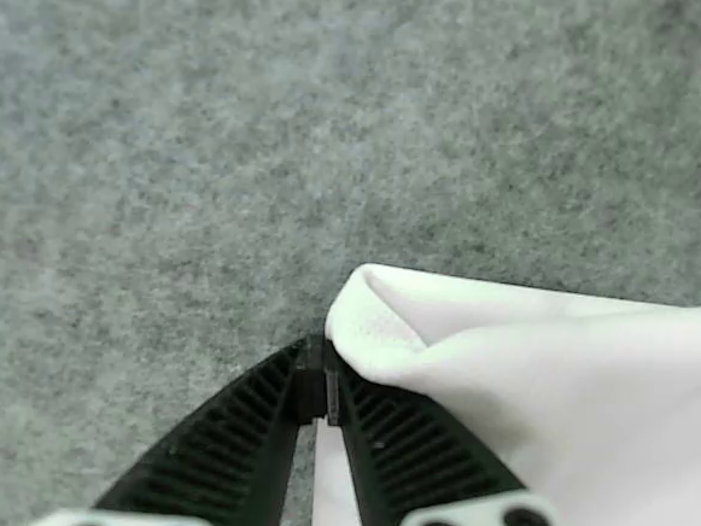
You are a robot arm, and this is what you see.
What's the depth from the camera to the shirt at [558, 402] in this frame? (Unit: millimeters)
~109 millimeters
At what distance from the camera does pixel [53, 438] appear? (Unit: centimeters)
~12.5 centimeters
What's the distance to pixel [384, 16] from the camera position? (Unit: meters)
~0.098 meters
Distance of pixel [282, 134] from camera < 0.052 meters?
no
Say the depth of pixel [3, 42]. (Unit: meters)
~0.098 meters
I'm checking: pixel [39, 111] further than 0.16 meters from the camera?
no
